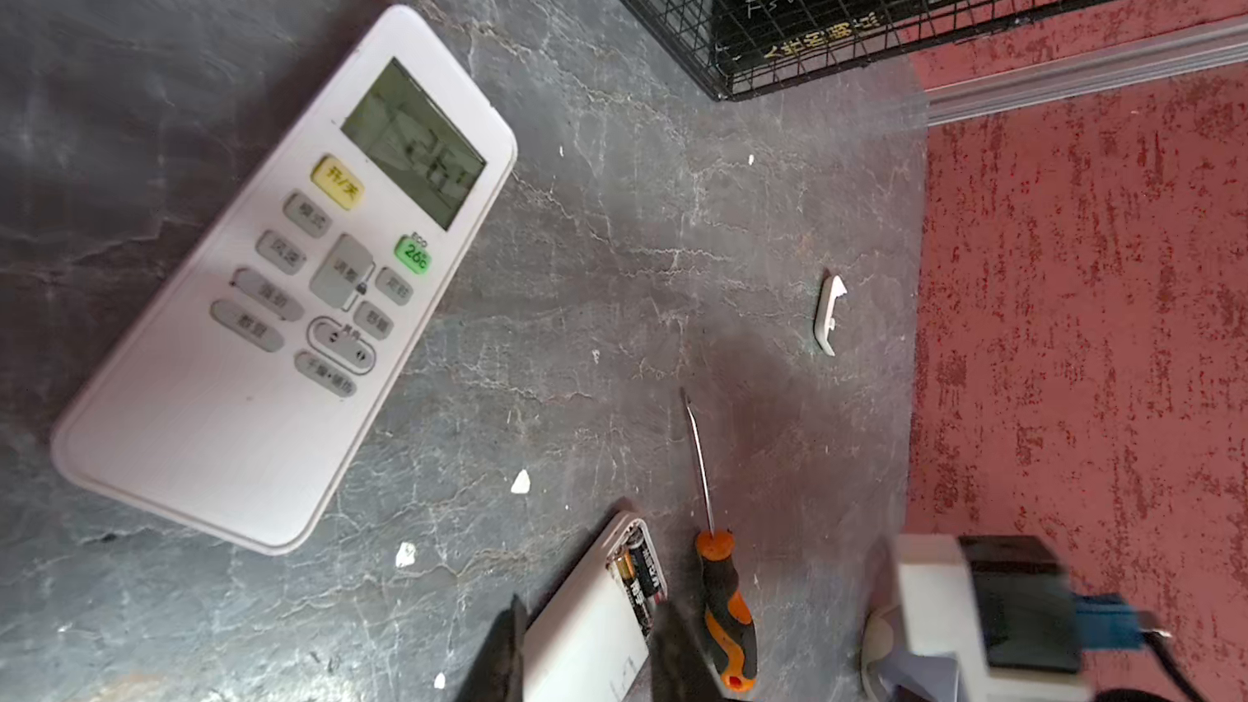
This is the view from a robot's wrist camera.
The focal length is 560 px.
> If this photo were printed across a two-page spread, which page would the white display remote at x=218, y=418 be on, right or left?
Left
> For the quickest grab of the white display remote, should the gripper parked at the right or left edge of the picture be used?
Left
